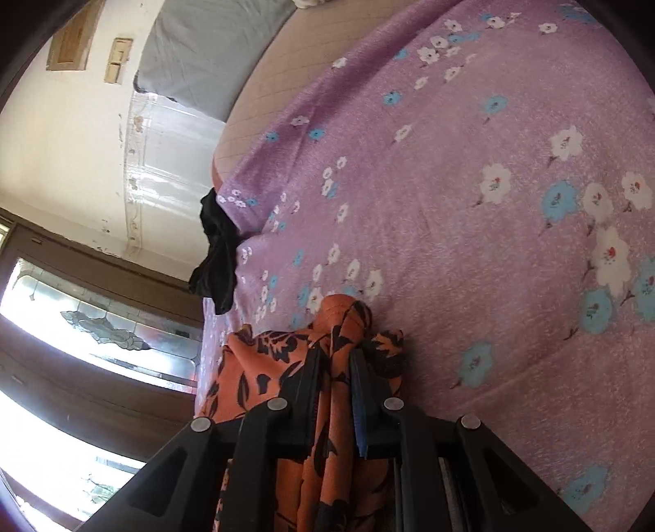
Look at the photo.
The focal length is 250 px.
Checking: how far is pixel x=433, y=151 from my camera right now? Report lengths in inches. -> 6.0 in
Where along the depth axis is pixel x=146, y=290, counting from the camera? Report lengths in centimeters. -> 105.8 cm
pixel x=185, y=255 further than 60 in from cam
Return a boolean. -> false
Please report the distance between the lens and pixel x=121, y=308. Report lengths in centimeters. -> 94.0 cm
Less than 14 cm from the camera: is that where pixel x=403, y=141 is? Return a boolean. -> false
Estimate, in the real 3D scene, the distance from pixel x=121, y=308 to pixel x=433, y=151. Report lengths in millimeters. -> 1405 mm
